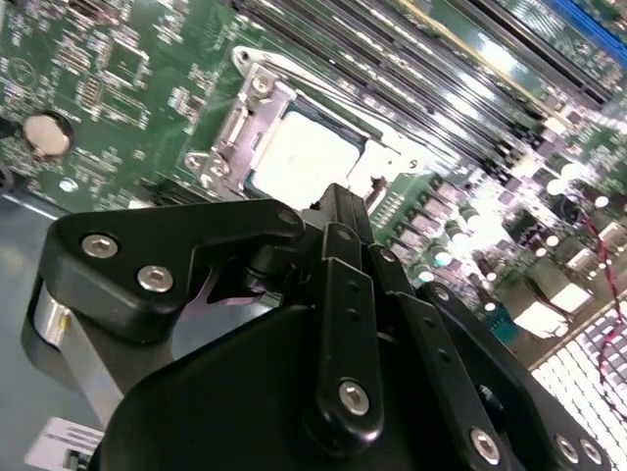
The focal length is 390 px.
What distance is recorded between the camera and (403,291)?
0.111 meters

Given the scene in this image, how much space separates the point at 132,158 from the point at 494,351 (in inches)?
7.17

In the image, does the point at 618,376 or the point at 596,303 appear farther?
the point at 596,303

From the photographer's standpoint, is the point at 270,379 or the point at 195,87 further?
the point at 195,87

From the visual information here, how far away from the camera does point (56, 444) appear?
13.0cm

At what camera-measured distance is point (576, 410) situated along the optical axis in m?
0.185

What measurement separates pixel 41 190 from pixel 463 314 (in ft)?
0.711

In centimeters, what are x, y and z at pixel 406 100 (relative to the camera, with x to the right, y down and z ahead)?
(4.3, -6.1, 17.8)

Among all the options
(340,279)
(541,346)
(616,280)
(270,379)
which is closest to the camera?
(270,379)

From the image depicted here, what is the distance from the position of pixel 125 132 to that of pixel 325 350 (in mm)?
168

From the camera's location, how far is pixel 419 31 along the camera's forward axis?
0.164m

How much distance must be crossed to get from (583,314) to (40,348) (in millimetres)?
235

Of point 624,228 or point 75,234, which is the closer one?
point 75,234

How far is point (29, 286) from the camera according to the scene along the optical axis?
17.0cm

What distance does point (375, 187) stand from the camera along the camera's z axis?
19.8 centimetres

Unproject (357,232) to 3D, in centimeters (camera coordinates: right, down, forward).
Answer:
(1.6, 0.0, 13.5)

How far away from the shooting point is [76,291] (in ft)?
0.229

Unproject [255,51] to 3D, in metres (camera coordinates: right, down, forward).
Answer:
(-0.025, -0.080, 0.170)

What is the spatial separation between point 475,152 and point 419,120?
3.3 cm

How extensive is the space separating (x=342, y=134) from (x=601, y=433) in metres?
0.178

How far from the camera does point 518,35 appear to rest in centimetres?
16.2

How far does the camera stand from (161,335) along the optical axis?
0.075m

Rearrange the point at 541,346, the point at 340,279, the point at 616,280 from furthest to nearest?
the point at 541,346
the point at 616,280
the point at 340,279
